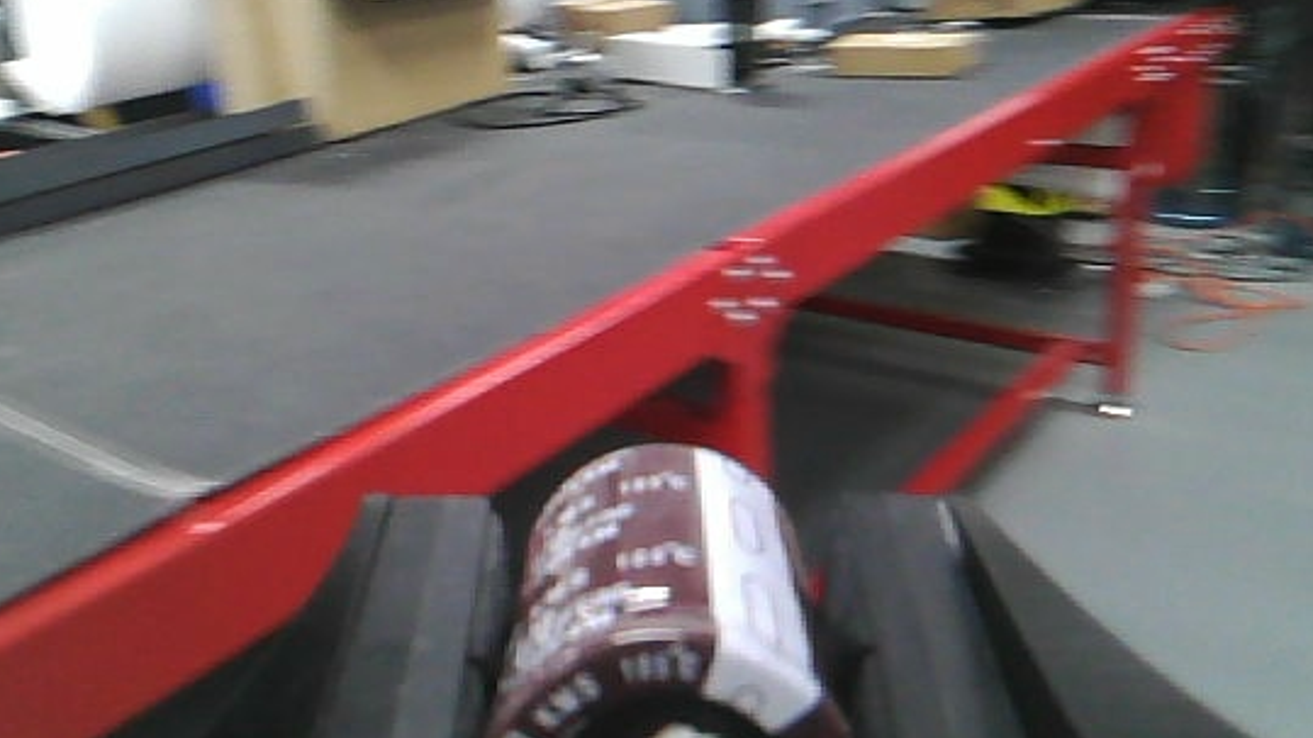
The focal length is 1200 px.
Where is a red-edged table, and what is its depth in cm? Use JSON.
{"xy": [490, 393], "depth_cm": 91.1}
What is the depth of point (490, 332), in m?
0.912
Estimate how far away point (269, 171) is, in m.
1.436
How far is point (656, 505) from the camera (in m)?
0.112
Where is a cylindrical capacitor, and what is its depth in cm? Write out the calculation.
Position in the image: (651, 649)
Endpoints: (503, 661), (819, 661)
Apparent span = 819 − 503 = 316 px
Physical span ≈ 2.6 cm
Depth = focal length × physical span ÷ apparent span = 1200 × 2.6 ÷ 316 = 9.9 cm
